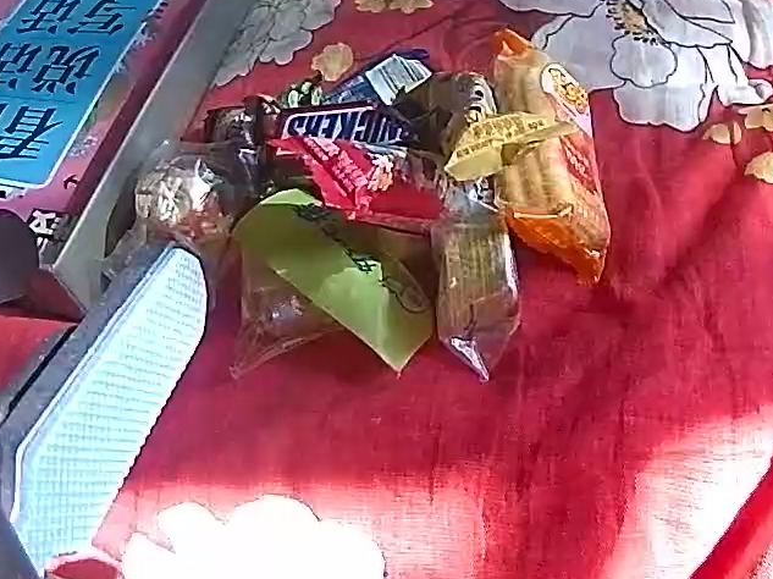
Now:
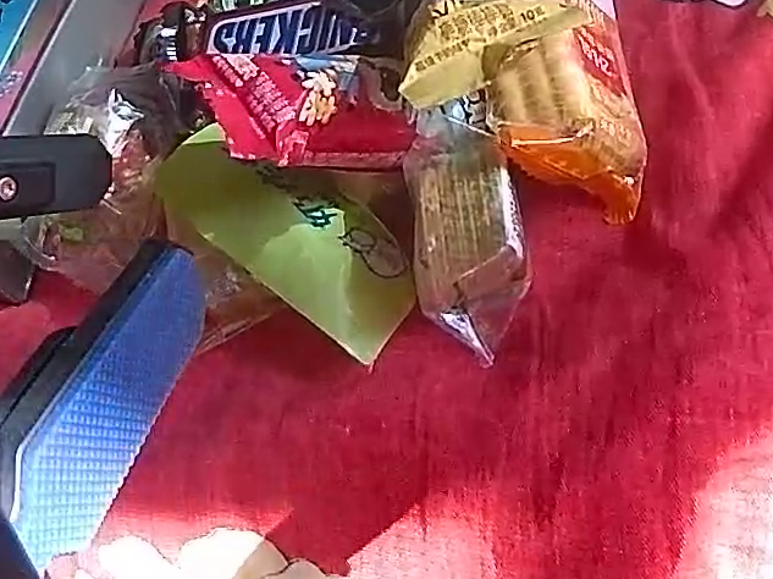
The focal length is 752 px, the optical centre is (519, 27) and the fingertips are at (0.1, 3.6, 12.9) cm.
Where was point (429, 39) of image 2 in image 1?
[466, 137]
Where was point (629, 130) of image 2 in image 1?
[598, 216]
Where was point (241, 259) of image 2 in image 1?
[306, 291]
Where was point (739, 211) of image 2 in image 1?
[677, 278]
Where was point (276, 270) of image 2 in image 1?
[333, 301]
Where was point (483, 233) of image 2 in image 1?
[490, 278]
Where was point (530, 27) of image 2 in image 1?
[535, 133]
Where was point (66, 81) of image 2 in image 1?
[148, 149]
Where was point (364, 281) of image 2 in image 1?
[396, 313]
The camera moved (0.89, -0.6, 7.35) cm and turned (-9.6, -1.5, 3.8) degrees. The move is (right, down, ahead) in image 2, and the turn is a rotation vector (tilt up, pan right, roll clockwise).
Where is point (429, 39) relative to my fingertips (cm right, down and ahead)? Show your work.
Match in image 1: (466, 137)
Lens distortion: small
Without the rotation = (466, 137) rotated by (9.6, 1.5, -3.8) degrees = (489, 13)
Parallax in x = 489 - 429 = 60 px
Pixels from centre = 489 - 519 = -30 px
Depth = (focal length * move right - pixels from centre * move ahead) / parallax = (752 * 0.89 - (-30) * 7.35) / 60 = (669.28 - (-220.5)) / 60 = 889.78 / 60 = 14.8 cm
Right of the camera = (x - centre x) * depth / focal length = (429 - 519) * 14.8 / 752 = -1.8 cm
Down from the camera = (y - centre y) * depth / focal length = (39 - 27) * 14.8 / 752 = 0.2 cm
Offset = (right, down, depth) - fingertips = (-1.8, 0.2, 14.8) - (0.1, 3.6, 12.9) = (-1.9, -3.4, 1.9) cm
Would the fingertips close on that exact spot? no
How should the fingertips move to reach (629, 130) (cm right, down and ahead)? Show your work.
Match in image 1: (598, 216)
Lens distortion: too large to triangulate
Estimated depth ~ 19.6 cm
Right of the camera = (x - centre x) * depth / focal length = (629 - 519) * 19.6 / 752 = 2.9 cm
Down from the camera = (y - centre y) * depth / focal length = (130 - 27) * 19.6 / 752 = 2.7 cm
Offset = (right, down, depth) - fingertips = (2.9, 2.7, 19.6) - (0.1, 3.6, 12.9) = (2.8, -0.9, 6.7) cm
Would the fingertips close on that exact spot? no
